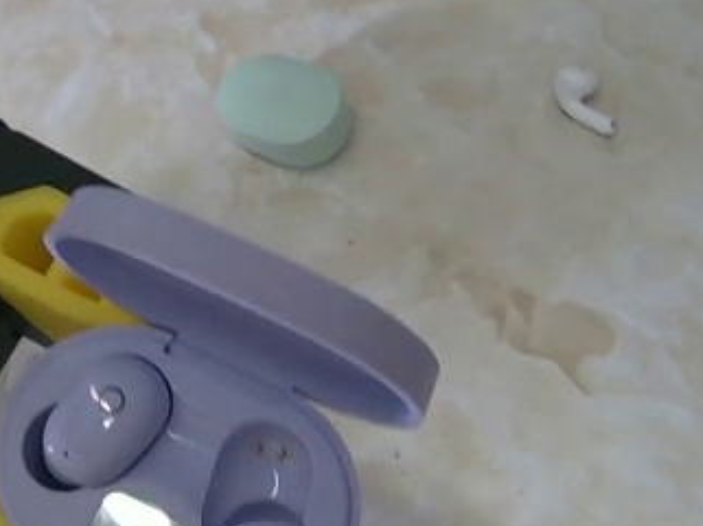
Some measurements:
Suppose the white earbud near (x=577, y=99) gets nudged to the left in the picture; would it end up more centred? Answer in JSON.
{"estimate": "yes"}
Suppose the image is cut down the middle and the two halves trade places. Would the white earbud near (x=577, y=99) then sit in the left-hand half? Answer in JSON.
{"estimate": "yes"}
